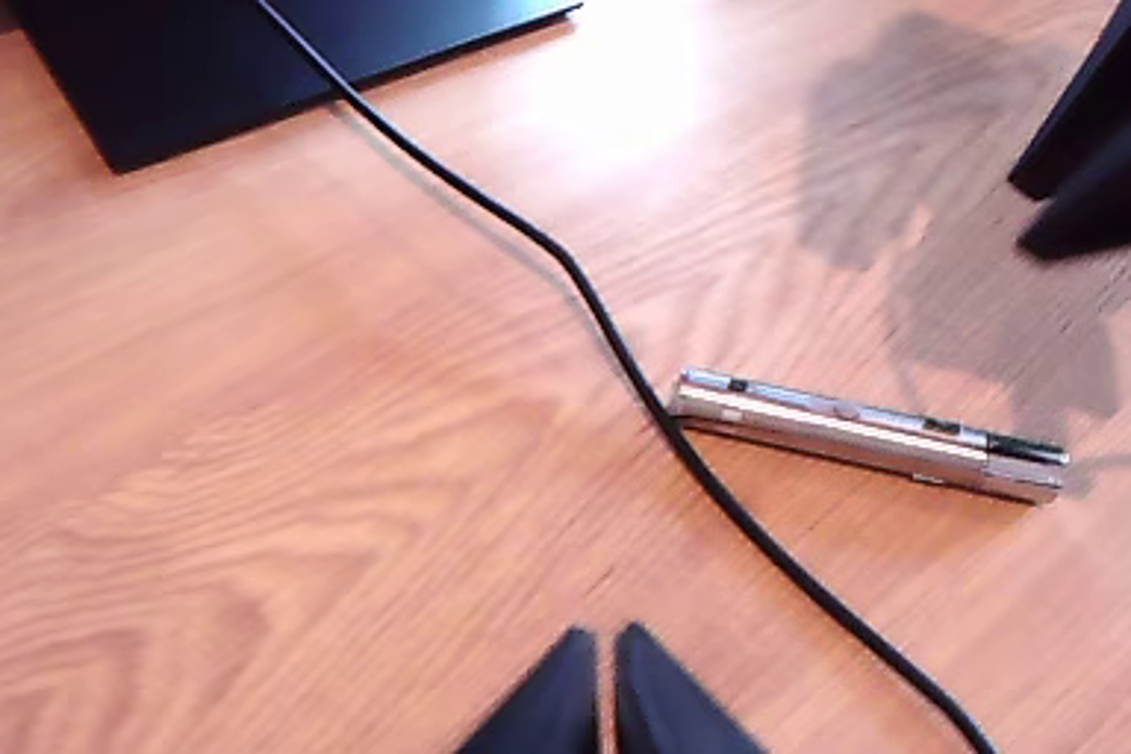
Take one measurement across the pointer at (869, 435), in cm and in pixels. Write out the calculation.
Actual size ≈ 11.1 cm
Endpoints: (672, 390), (1065, 481)
Apparent size = √((1065 − 672)² + (481 − 390)²) = 403 px
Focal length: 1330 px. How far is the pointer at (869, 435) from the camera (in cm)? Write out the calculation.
Distance = focal length × actual size / apparent size = 1330 × 11.1 / 403 = 36.6 cm
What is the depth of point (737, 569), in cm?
36.1
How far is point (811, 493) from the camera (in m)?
0.378
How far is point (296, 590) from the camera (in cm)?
34.6
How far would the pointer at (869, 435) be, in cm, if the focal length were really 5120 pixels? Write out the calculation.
Distance = focal length × actual size / apparent size = 5120 × 11.1 / 403 = 141.0 cm
